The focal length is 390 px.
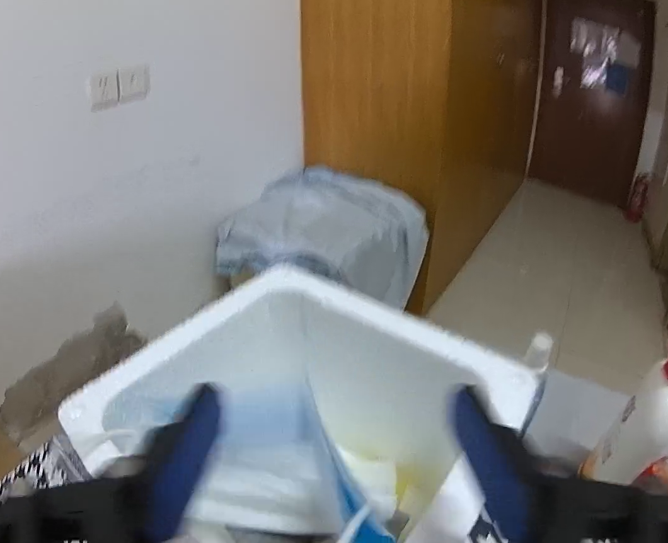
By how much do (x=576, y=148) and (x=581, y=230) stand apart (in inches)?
40.73

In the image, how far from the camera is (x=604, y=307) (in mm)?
1669

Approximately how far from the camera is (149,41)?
83.9cm

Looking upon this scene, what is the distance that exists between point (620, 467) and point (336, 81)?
1419mm

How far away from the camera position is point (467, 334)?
5.069 feet

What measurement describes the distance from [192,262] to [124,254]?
0.886 ft

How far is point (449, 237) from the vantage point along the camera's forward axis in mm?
1587

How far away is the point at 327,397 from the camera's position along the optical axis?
26.5cm

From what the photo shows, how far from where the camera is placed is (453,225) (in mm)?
1586

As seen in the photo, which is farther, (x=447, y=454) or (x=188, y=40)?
(x=188, y=40)

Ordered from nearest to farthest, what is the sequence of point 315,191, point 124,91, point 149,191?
point 124,91, point 149,191, point 315,191

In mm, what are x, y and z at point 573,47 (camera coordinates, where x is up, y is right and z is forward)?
(1993, 2087, 2478)

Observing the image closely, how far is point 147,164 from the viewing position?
0.992 m

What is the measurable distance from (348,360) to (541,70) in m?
3.656

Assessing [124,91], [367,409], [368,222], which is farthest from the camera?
[368,222]

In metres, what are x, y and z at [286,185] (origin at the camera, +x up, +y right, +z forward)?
(0.334, -0.184, 1.470)

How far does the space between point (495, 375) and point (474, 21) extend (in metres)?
1.449

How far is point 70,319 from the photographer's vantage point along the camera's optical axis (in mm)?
912

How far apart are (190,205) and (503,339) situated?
1.325 metres

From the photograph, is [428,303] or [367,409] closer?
[367,409]

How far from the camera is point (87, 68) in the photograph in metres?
0.729

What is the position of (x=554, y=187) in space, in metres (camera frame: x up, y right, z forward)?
(0.815, 2.082, 3.168)

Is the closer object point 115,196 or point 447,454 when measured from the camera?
point 447,454
